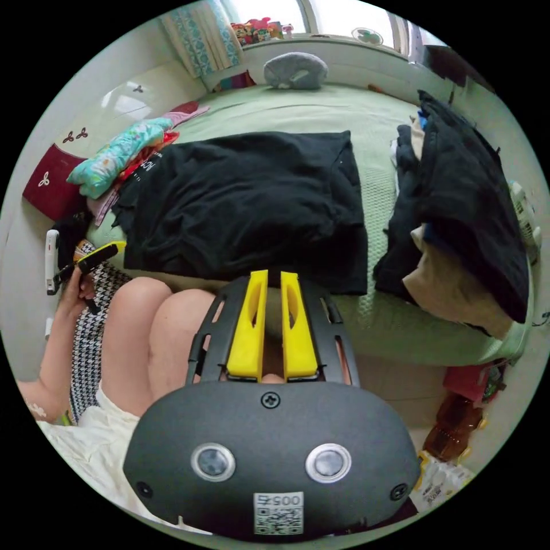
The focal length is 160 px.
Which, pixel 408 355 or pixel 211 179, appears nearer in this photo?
pixel 408 355

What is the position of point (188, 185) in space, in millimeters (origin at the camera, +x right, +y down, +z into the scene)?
(-211, -219, 312)

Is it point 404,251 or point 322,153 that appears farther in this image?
point 322,153

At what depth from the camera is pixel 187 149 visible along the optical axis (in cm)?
35.6

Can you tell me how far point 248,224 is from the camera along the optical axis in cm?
24.9

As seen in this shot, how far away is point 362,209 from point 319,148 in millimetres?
177

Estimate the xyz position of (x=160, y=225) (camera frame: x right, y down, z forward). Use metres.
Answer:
(-0.263, -0.117, 0.294)

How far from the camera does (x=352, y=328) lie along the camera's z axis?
0.204 meters

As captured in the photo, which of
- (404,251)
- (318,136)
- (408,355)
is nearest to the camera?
(404,251)

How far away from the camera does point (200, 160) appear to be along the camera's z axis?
33.1cm

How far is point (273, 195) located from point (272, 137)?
20.1 centimetres

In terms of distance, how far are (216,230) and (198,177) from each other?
18.3 centimetres

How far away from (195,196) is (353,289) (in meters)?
0.352

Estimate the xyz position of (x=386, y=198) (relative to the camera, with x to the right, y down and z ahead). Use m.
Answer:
(0.193, -0.139, 0.222)

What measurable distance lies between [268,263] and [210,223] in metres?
0.139

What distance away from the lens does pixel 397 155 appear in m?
0.200

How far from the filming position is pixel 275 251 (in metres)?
0.230

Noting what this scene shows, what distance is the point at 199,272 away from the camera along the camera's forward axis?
25.5cm

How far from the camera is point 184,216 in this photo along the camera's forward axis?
0.928 ft

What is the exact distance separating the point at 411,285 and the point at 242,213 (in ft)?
0.876

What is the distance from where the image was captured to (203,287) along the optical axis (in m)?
0.270

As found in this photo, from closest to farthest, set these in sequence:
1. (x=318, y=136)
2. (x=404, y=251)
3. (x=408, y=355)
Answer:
(x=404, y=251) < (x=408, y=355) < (x=318, y=136)

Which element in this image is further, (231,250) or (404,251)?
(231,250)
